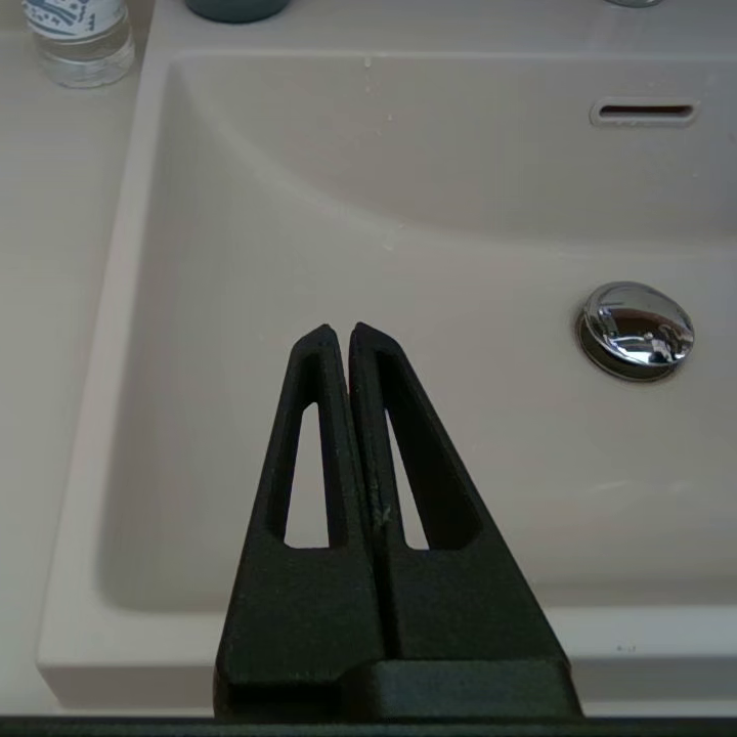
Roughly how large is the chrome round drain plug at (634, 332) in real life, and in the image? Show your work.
Physical size ≈ 7.0 cm
Endpoints: (585, 302), (681, 362)
Apparent size = √((681 − 585)² + (362 − 302)²) = 113 px
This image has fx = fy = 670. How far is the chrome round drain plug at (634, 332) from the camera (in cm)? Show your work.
Depth = focal length × physical size / apparent size = 670 × 7.0 / 113 = 41.5 cm
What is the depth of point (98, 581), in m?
0.222
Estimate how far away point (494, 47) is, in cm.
40.5
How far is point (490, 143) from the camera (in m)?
0.439
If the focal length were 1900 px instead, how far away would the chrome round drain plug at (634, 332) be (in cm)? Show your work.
Depth = focal length × physical size / apparent size = 1900 × 7.0 / 113 = 117.7 cm
